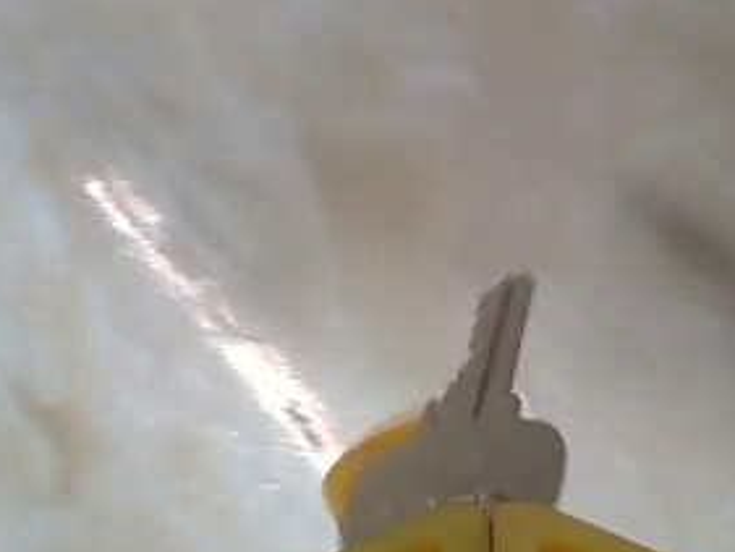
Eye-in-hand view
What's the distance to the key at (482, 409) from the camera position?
7.0 inches

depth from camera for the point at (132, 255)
8.1 inches

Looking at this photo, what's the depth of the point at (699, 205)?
6.7 inches

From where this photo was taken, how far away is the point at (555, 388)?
7.0 inches

